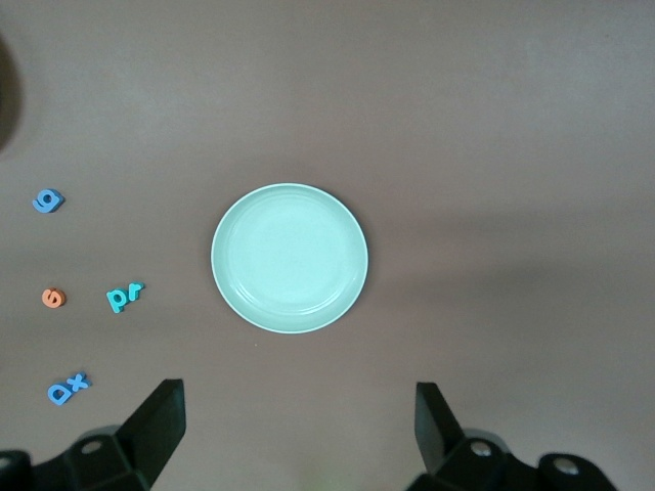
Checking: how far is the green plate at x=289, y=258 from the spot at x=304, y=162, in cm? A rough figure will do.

13 cm or so.

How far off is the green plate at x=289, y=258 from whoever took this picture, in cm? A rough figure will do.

Maybe 52 cm.

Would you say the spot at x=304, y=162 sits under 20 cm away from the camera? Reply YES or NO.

NO

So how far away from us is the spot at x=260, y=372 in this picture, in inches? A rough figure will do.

I'd say 22 in.

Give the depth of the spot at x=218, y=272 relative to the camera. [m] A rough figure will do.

I'd say 0.51 m.

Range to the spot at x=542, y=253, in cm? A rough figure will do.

Depth: 53 cm.

